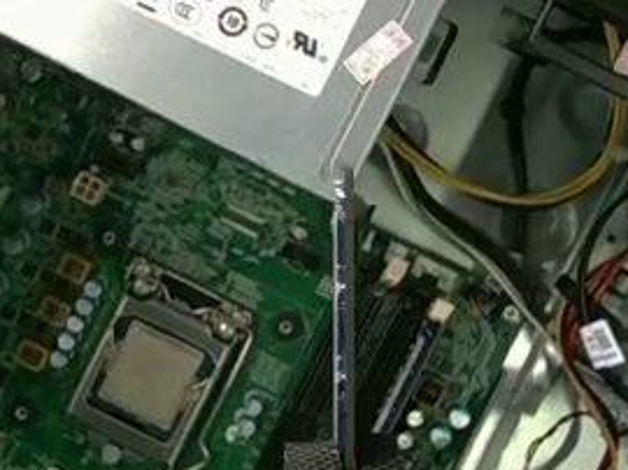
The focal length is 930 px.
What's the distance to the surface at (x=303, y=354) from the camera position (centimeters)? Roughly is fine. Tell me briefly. 36 centimetres from the camera.
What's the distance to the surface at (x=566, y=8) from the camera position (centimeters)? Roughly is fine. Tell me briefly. 21 centimetres from the camera.
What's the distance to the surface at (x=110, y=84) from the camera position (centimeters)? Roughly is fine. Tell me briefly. 21 centimetres from the camera.
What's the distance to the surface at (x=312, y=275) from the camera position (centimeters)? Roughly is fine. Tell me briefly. 35 centimetres from the camera.
